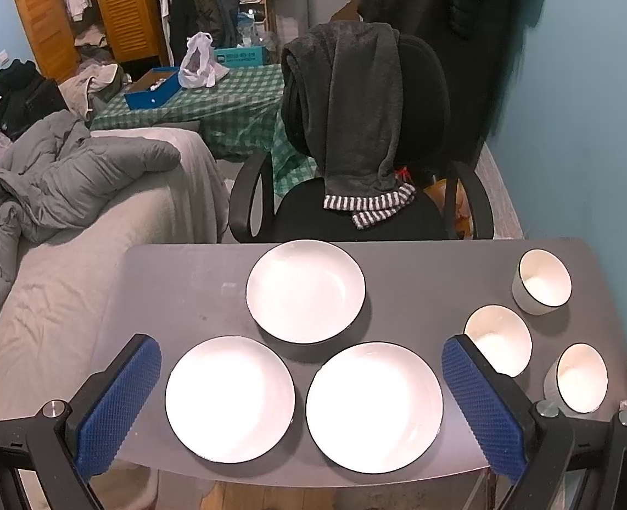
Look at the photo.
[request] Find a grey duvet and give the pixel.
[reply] (x=44, y=198)
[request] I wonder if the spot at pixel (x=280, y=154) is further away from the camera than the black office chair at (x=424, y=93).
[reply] yes
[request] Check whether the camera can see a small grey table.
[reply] yes
